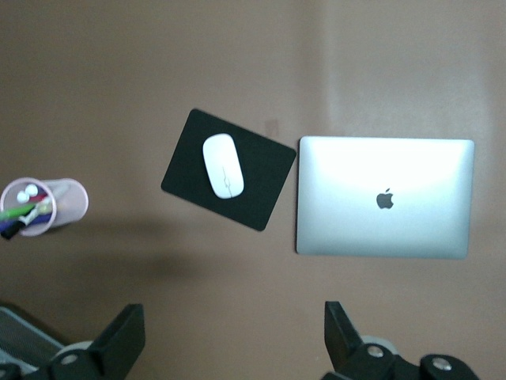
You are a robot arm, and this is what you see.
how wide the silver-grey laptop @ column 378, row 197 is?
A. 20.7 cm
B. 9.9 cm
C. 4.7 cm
A
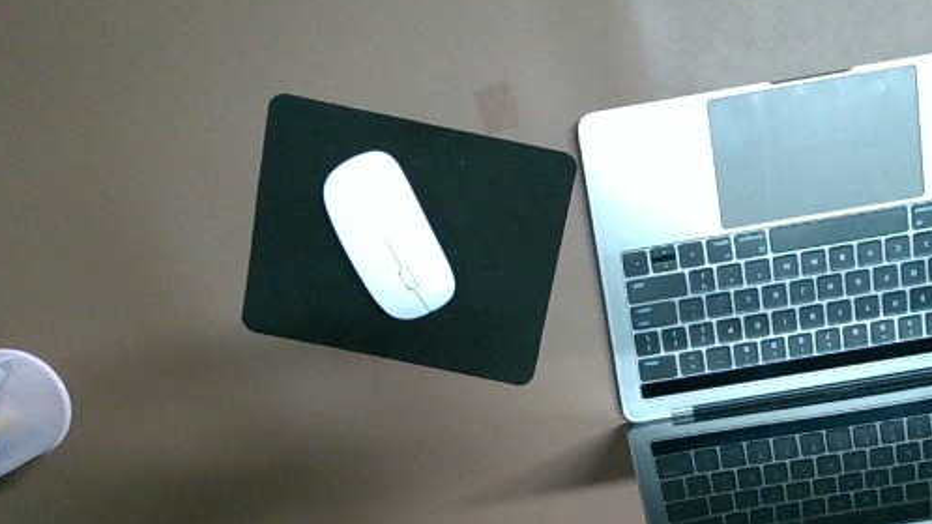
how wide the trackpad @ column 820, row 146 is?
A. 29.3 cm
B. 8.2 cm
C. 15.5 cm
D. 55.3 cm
B
